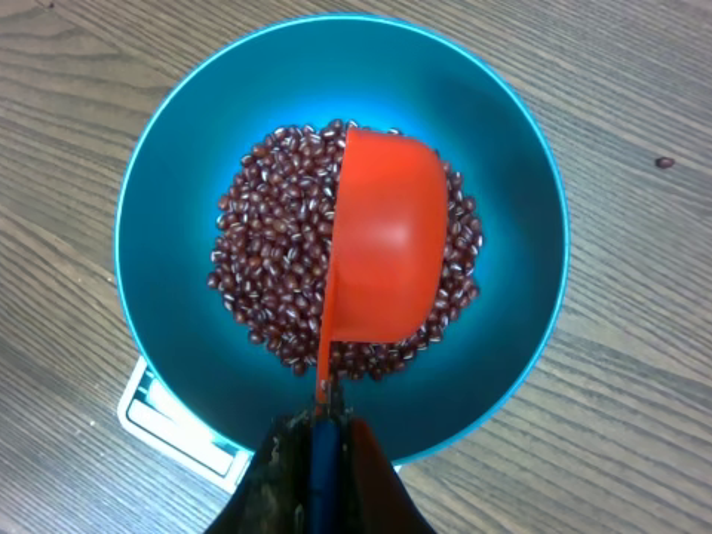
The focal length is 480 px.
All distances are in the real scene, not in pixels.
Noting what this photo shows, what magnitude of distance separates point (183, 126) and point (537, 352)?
159 millimetres

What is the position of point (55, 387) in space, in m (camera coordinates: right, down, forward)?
(-0.183, 0.074, 0.284)

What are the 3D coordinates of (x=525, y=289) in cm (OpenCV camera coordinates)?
(6.6, 0.9, 19.0)

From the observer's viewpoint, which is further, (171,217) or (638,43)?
(638,43)

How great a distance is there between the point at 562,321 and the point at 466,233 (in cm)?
8.9

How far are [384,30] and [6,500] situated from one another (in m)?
0.340

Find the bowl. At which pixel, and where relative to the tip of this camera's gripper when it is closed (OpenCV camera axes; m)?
(169,169), offset (-0.073, -0.075, 0.101)

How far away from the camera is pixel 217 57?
175 mm

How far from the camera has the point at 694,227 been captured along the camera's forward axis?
26.5 centimetres

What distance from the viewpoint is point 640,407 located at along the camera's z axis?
0.265 m

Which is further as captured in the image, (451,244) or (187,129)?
(451,244)

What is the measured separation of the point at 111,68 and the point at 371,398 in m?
0.249

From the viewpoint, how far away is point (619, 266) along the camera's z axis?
267mm

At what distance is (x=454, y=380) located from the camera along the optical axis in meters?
0.201

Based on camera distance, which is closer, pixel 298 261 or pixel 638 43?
pixel 298 261

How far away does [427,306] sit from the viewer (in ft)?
0.421

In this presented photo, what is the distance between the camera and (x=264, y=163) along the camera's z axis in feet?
0.748

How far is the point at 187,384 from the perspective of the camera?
18.4 centimetres

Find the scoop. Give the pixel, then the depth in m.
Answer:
(383,236), 0.118 m
